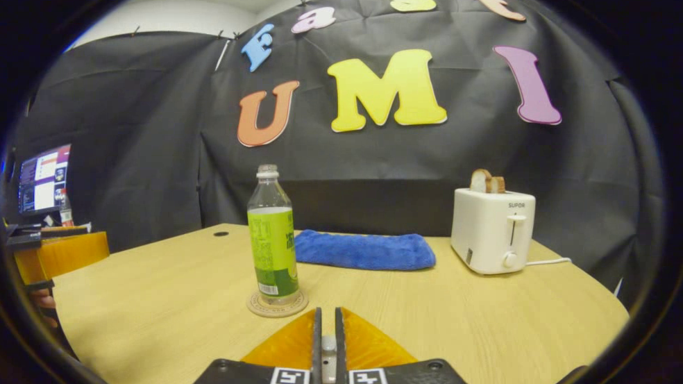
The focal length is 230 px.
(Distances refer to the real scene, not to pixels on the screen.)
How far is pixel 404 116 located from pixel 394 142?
0.096 m

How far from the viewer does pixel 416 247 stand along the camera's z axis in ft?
1.505

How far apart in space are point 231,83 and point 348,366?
4.210 feet

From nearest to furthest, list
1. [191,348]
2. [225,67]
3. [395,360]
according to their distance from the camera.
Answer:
[395,360]
[191,348]
[225,67]

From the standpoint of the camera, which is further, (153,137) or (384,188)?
(153,137)

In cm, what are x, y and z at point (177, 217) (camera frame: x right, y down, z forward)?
(-77.6, 11.8, 83.1)

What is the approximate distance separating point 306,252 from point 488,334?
397 mm

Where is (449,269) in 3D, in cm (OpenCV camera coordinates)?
(21.2, 16.5, 36.7)

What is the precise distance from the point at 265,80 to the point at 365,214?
0.790 meters

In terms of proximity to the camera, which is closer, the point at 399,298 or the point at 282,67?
the point at 399,298

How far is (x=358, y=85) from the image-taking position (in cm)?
65.4

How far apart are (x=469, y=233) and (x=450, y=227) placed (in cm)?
18.3

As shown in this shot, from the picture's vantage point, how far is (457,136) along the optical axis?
1.714 ft

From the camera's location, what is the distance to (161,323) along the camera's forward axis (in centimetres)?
16.4

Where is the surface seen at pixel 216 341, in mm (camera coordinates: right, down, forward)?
(-140, 186, 161)

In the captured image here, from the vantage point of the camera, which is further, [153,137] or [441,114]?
[153,137]

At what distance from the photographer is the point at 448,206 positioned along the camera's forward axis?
1.800 ft

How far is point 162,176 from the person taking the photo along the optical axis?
773 millimetres

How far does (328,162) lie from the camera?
2.275ft

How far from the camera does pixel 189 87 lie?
86.8cm

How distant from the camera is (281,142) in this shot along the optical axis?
77.7 centimetres

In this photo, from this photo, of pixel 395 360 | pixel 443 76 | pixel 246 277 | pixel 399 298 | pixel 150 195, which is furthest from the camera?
pixel 150 195

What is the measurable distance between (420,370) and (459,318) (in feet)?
0.722
